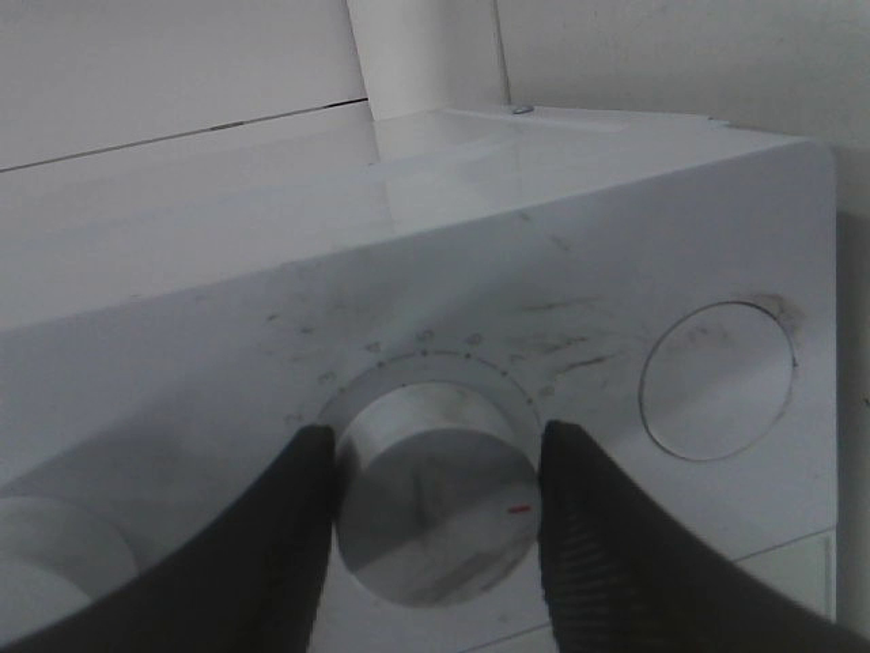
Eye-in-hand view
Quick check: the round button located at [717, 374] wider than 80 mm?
No

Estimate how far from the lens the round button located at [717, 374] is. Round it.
14 cm

